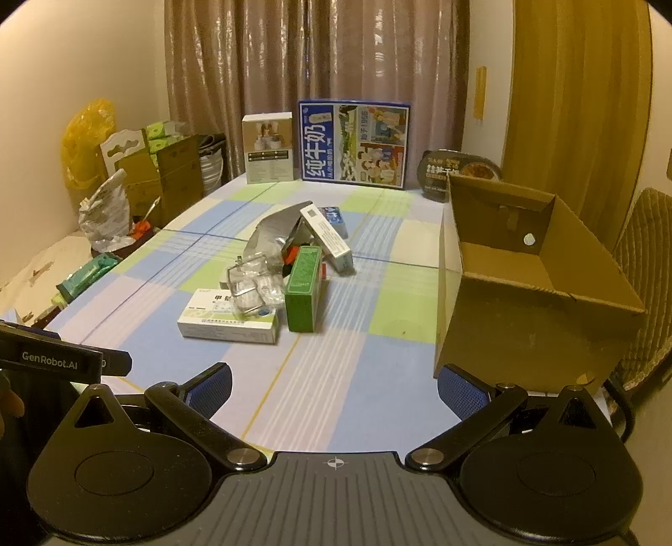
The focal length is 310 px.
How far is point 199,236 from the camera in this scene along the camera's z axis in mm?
576

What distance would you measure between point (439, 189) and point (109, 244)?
1195 millimetres

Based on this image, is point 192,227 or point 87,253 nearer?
point 192,227

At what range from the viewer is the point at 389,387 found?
0.304 meters

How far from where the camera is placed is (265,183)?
80.9 cm

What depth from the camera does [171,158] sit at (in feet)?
3.926

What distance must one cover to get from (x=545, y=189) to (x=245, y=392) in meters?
0.919

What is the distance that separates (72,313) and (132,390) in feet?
0.767

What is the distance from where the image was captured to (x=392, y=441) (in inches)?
10.03

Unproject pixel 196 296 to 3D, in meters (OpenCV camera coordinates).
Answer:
(-0.181, 0.007, 0.383)

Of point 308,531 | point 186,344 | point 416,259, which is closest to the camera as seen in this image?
point 308,531

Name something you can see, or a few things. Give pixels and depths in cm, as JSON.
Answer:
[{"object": "white medicine box", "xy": [229, 321], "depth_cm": 34.5}, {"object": "green box", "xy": [303, 288], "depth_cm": 34.6}, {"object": "open cardboard box", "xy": [525, 290], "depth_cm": 22.2}, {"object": "silver foil pouch", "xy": [275, 231], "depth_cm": 48.0}, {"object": "blue milk carton", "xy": [355, 143], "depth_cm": 72.0}, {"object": "beige box", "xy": [268, 147], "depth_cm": 75.2}]

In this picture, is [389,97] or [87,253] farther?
[389,97]

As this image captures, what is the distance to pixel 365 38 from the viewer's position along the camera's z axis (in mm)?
1229

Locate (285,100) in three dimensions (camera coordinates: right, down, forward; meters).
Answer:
(-0.270, -1.043, 1.487)

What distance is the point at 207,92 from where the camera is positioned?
155.6 cm

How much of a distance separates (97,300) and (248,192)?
1.553 ft

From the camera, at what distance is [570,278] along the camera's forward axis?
378 millimetres
